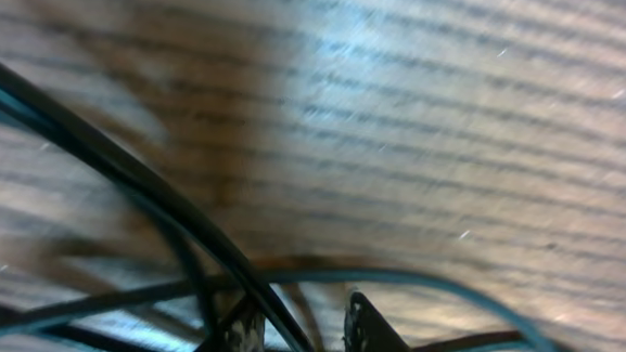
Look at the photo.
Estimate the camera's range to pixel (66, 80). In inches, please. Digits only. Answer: 2.9
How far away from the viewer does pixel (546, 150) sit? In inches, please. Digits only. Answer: 4.0
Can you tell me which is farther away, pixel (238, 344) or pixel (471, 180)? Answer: pixel (471, 180)
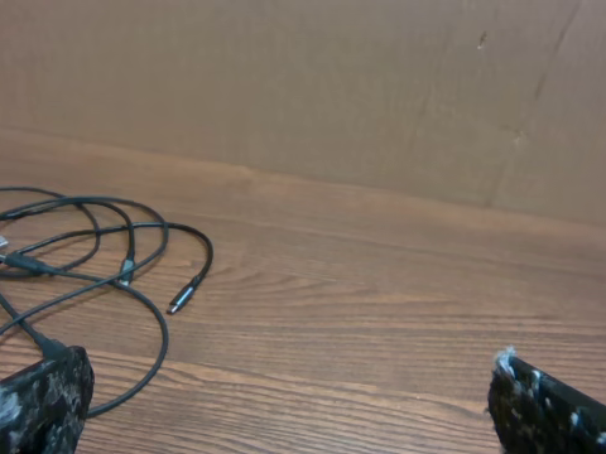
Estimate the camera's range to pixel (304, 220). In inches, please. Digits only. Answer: 19.9
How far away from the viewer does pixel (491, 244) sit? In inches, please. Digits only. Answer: 21.2
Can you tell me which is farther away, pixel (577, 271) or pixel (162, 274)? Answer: pixel (577, 271)
